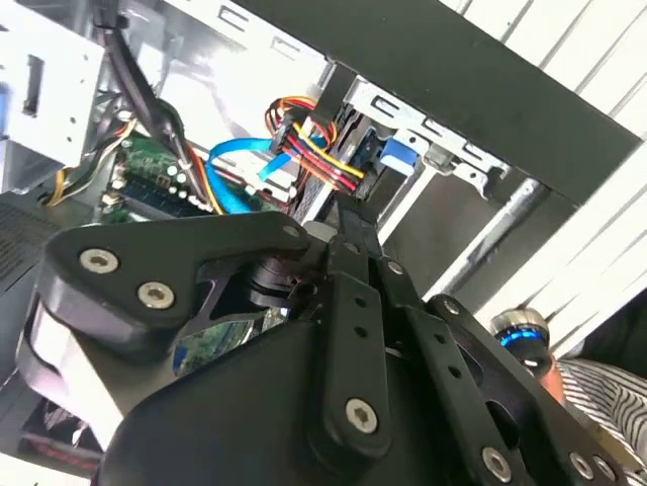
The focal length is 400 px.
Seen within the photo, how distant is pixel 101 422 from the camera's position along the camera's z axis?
0.064m

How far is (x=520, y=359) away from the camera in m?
0.420

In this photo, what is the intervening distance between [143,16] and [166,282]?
9.51 inches

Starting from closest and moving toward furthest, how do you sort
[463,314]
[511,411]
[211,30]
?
[511,411] → [463,314] → [211,30]

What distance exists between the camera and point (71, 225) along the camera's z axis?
35.4 cm

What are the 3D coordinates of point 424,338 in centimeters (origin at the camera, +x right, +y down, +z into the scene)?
(2.3, 2.2, 9.1)

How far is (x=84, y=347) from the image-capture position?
66mm

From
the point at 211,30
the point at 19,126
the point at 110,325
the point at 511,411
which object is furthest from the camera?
the point at 211,30

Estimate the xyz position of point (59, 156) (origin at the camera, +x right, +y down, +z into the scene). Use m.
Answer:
(-0.125, -0.040, 0.189)

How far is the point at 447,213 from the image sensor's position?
284 mm

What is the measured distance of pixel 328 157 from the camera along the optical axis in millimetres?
195

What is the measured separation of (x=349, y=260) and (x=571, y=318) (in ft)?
1.457

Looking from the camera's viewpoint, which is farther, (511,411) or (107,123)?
(107,123)

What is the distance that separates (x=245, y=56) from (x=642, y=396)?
760 millimetres

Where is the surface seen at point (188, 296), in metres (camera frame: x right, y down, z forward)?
(-0.025, 0.010, 0.075)

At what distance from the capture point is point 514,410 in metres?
0.095

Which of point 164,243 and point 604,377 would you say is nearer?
point 164,243

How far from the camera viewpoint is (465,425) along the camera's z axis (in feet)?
0.229

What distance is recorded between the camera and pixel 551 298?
43.8 cm

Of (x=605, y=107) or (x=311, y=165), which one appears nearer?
(x=311, y=165)

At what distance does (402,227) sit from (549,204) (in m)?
0.174

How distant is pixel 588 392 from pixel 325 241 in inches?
32.80

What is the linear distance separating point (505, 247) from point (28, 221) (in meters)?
0.366
